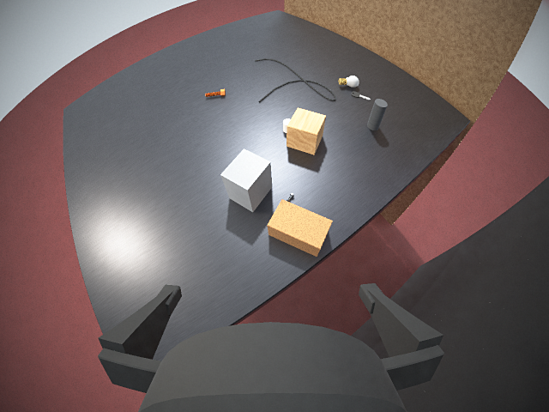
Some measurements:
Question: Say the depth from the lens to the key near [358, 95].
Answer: 53.2 centimeters

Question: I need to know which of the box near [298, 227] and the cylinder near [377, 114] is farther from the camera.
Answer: the cylinder

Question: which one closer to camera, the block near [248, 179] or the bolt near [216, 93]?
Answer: the block

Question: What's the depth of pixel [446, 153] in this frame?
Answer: 68.4 centimeters

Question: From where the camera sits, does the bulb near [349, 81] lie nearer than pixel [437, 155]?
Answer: nope

